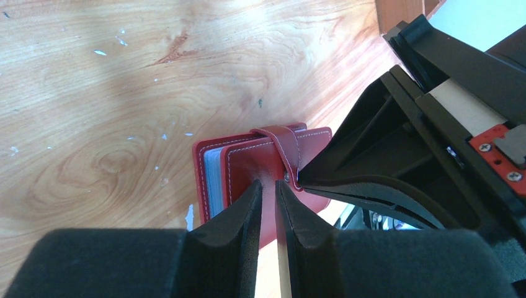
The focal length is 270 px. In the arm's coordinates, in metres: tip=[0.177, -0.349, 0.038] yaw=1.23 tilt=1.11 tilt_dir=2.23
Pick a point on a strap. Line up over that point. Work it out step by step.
Strap: pixel (281, 135)
Going straight down, the gripper lands at: (266, 185)
Offset right in the picture ≈ 0.017 m
Offset up in the picture ≈ 0.028 m
Picture right, in the arm's axes = (cos(yaw), sin(yaw)) = (cos(1.23), sin(1.23)) = (0.334, 0.942)
Picture up, in the arm's axes = (-sin(yaw), cos(yaw)) = (-0.942, 0.334)
Move = offset right * picture right + offset up * picture up = 0.017 * (0.334, 0.942) + 0.028 * (-0.942, 0.334) = (-0.021, 0.025) m
Goal = tip + move = (0.177, -0.349) + (-0.021, 0.025) = (0.156, -0.324) m
Length of the move = sqrt((-0.021)^2 + 0.025^2) = 0.033 m
Already lined up (within 0.02 m)? 0.033 >= 0.02, so no
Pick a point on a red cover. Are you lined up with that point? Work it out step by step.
Red cover: pixel (260, 156)
Going straight down, the gripper lands at: (266, 185)
Offset right in the picture ≈ -0.003 m
Offset up in the picture ≈ 0.016 m
Picture right, in the arm's axes = (cos(yaw), sin(yaw)) = (cos(1.23), sin(1.23)) = (0.334, 0.942)
Picture up, in the arm's axes = (-sin(yaw), cos(yaw)) = (-0.942, 0.334)
Move = offset right * picture right + offset up * picture up = -0.003 * (0.334, 0.942) + 0.016 * (-0.942, 0.334) = (-0.016, 0.003) m
Goal = tip + move = (0.177, -0.349) + (-0.016, 0.003) = (0.161, -0.346) m
Length of the move = sqrt((-0.016)^2 + 0.003^2) = 0.016 m
Lined up (within 0.02 m)? 0.016 < 0.02, so yes
